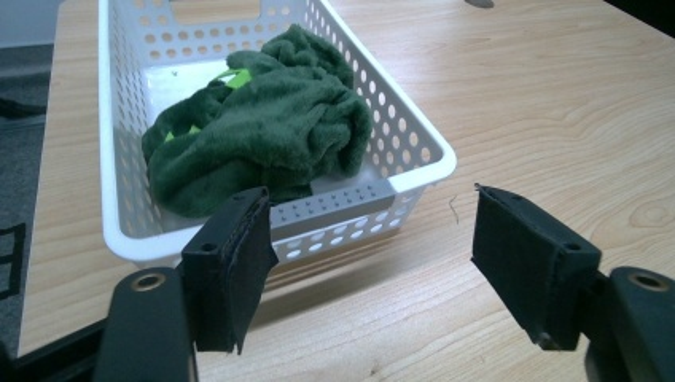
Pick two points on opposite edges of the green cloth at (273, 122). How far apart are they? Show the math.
Real span ≈ 12.8 cm
Edge pixels: (149, 178), (349, 89)
Apparent span = √((349 − 149)² + (178 − 89)²) = 219 px
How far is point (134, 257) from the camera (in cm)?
13.4
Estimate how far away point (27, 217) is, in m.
0.861
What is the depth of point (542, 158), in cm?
31.3
